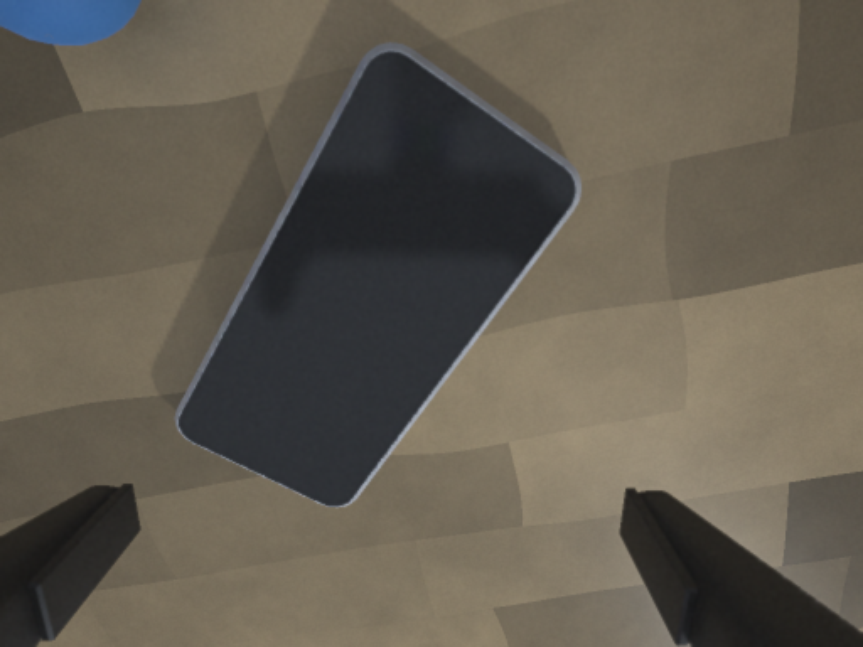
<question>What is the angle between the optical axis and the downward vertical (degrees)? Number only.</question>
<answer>24</answer>
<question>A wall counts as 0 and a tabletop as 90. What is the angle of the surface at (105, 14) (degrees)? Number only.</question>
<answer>11</answer>
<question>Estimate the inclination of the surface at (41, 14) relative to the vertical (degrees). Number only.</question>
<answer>38</answer>
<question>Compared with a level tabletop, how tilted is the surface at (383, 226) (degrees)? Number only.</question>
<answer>0</answer>
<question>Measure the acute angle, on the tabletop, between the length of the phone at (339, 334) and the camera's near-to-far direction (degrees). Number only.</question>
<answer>32</answer>
